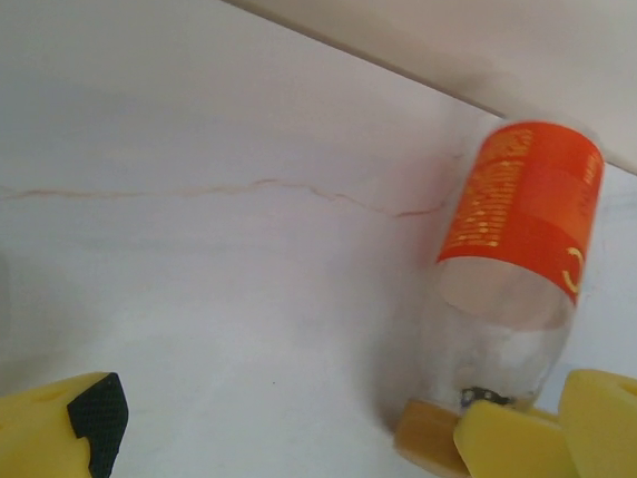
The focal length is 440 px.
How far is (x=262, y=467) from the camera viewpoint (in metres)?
0.14

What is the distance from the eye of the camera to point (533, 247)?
6.40 inches

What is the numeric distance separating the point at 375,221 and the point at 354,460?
3.59 inches

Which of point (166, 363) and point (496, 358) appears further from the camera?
point (496, 358)

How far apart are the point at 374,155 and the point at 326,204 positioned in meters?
0.04

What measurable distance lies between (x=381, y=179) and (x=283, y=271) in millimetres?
64

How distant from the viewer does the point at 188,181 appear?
131mm

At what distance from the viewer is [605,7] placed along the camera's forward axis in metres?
0.17

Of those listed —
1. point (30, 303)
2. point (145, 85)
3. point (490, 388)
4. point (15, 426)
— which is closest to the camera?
point (15, 426)

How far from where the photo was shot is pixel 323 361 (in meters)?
0.16

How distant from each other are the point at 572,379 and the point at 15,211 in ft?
0.42

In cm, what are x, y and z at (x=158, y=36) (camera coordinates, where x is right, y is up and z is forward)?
(-4.7, 6.0, 12.9)

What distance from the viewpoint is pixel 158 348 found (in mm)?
120

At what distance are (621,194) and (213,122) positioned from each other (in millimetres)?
424

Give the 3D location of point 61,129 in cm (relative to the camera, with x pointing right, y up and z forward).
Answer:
(-6.4, 2.7, 11.0)

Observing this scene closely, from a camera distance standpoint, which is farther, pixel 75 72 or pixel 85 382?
pixel 75 72

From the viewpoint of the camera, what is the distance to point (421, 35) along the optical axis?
184mm

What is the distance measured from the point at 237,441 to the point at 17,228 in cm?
8.3

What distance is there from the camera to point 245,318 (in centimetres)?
13.8

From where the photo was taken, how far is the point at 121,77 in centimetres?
12.1

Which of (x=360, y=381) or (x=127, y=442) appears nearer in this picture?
(x=127, y=442)

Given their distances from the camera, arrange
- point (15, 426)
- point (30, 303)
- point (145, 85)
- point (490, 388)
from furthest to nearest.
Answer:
point (490, 388)
point (145, 85)
point (30, 303)
point (15, 426)

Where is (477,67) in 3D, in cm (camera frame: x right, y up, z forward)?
(7.9, 8.6, 21.4)
